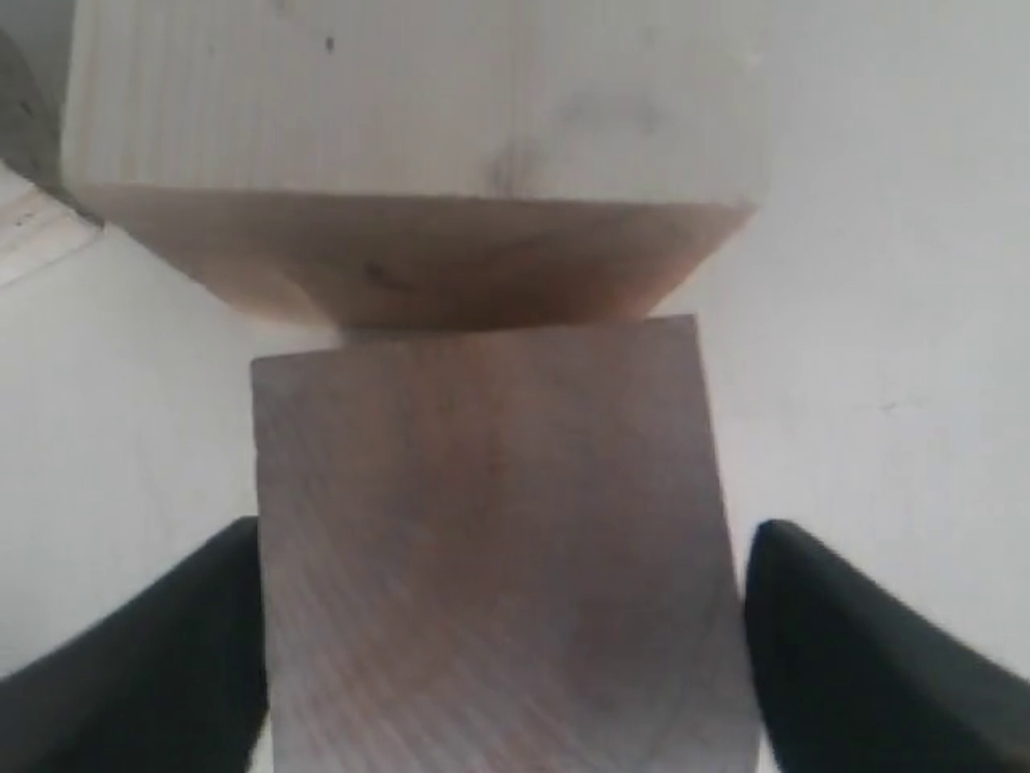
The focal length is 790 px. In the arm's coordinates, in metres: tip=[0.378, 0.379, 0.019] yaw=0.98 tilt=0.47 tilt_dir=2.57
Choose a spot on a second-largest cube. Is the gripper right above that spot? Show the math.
Second-largest cube: at (491, 549)
Spot straight below the gripper: (509, 565)
Error right in the picture ≈ -0.003 m
Error up in the picture ≈ 0.006 m
Picture right, in the arm's axes = (cos(yaw), sin(yaw)) = (cos(0.98), sin(0.98)) = (0.557, 0.830)
Picture up, in the arm's axes = (-sin(yaw), cos(yaw)) = (-0.830, 0.557)
Move = error right · picture right + error up · picture up = -0.003 · (0.557, 0.830) + 0.006 · (-0.830, 0.557) = (-0.007, 0.001) m
Goal = tip + move = (0.378, 0.379) + (-0.007, 0.001) = (0.371, 0.380) m
Length of the move = √((-0.007)² + 0.001²) = 0.007 m
Lined up (within 0.02 m)? 0.007 < 0.02, so yes
